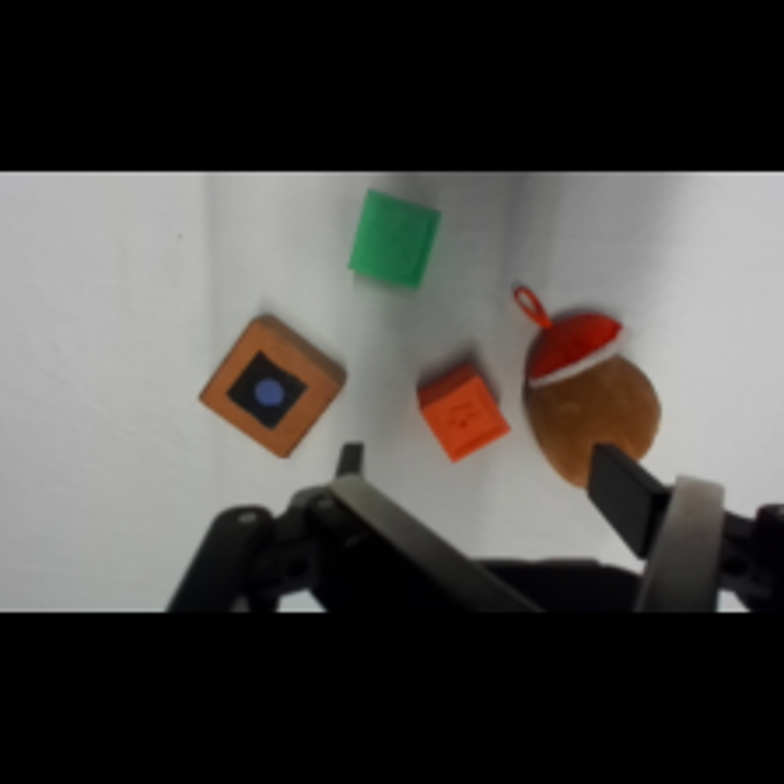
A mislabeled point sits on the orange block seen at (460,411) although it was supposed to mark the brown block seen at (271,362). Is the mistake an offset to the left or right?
right
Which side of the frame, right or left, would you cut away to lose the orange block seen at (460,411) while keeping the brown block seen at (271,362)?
right
